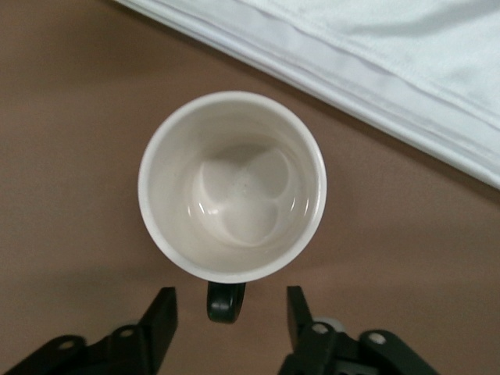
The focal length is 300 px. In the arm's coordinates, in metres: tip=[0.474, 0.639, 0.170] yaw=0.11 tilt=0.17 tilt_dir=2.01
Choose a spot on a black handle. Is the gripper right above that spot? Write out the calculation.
Black handle: pixel (226, 305)
Where the gripper would land: (236, 286)
Gap right in the image ≈ -0.009 m
Gap up in the image ≈ -0.021 m
Image right, in the arm's axes = (cos(yaw), sin(yaw)) = (cos(0.11), sin(0.11)) = (0.994, 0.110)
Image up, in the arm's axes = (-sin(yaw), cos(yaw)) = (-0.110, 0.994)
Move = gap right × image right + gap up × image up = -0.009 × (0.994, 0.110) + (-0.021) × (-0.110, 0.994) = (-0.007, -0.022) m
Target = tip + move = (0.474, 0.639) + (-0.007, -0.022) = (0.467, 0.617) m
Length of the move = √((-0.007)² + (-0.022)²) = 0.023 m
Lined up (within 0.02 m)? 0.023 ≥ 0.02, so no
